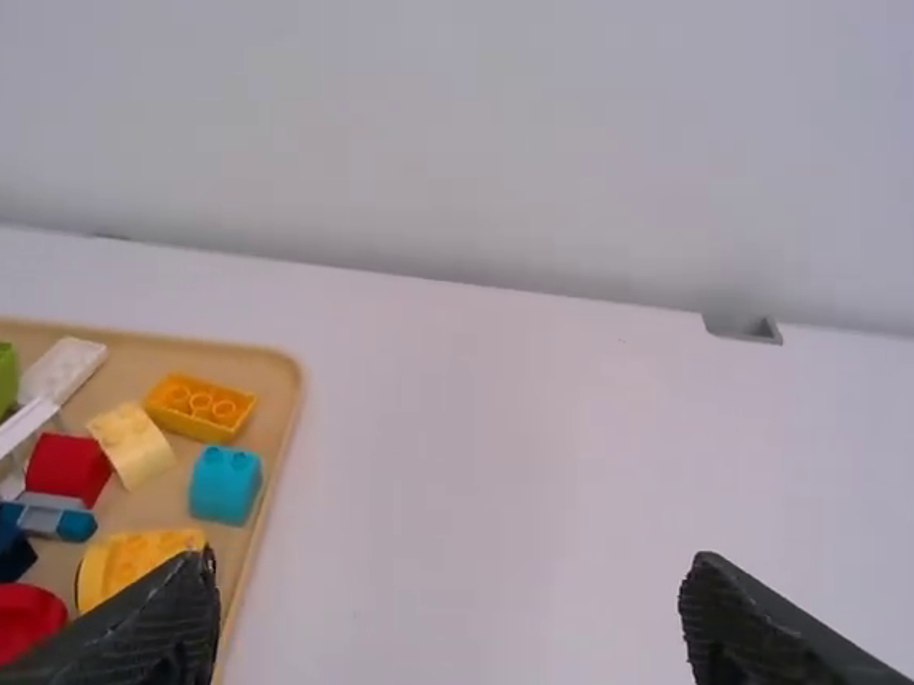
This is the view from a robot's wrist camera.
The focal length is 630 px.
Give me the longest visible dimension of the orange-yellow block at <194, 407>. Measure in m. approximately 0.064 m
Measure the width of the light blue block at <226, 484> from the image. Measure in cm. approximately 3.6 cm
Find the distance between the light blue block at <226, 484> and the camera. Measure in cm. approximately 34.9 cm
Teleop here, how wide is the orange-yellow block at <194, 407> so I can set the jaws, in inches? approximately 1.5 in
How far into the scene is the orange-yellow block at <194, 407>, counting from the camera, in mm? approximately 390 mm
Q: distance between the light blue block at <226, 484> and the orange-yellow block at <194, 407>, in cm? approximately 6.7 cm
